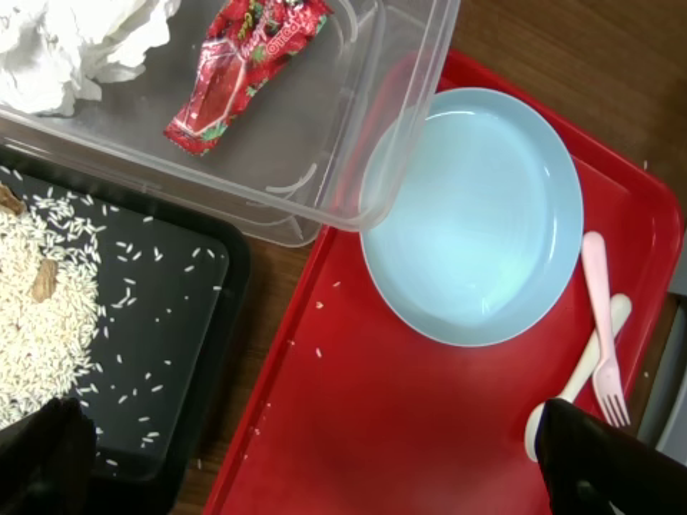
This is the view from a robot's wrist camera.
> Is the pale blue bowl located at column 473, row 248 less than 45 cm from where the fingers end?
yes
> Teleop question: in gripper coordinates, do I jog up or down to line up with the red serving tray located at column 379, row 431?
down
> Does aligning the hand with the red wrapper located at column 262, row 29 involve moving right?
no
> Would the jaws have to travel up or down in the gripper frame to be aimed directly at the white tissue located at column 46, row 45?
up
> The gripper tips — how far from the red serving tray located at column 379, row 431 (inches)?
10.4
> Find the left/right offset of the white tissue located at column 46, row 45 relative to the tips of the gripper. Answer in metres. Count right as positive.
-0.148
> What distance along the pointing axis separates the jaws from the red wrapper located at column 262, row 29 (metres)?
0.253
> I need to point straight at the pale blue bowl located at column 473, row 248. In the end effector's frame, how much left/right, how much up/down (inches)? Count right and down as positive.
[4.7, 2.9]
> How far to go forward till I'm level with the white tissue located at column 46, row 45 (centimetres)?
20.8
